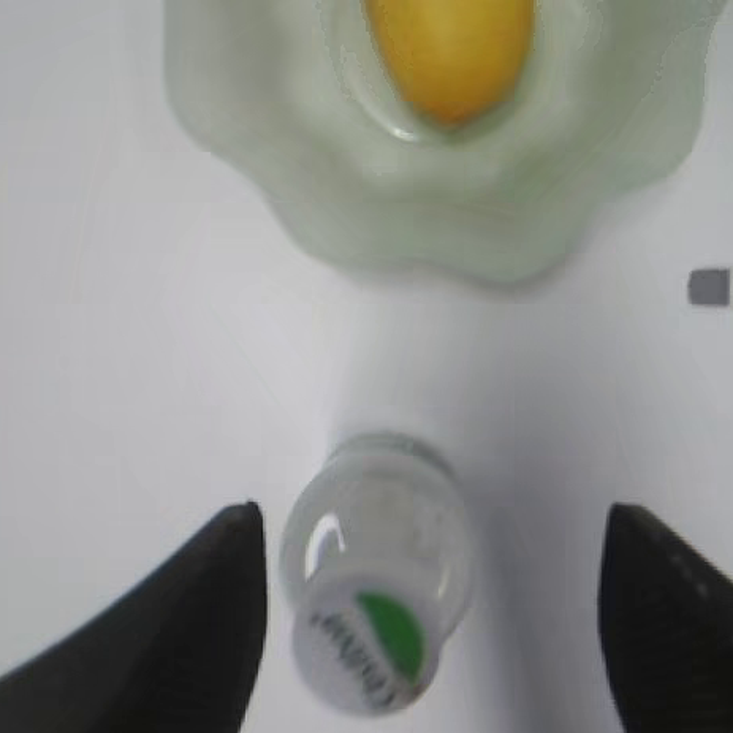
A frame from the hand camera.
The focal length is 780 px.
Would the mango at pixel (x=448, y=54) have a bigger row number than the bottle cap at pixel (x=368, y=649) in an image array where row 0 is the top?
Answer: No
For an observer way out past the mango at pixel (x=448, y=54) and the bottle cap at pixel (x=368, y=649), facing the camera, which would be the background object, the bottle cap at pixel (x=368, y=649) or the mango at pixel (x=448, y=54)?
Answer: The bottle cap
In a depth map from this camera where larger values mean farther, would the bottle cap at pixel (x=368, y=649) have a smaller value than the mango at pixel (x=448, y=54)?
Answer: Yes
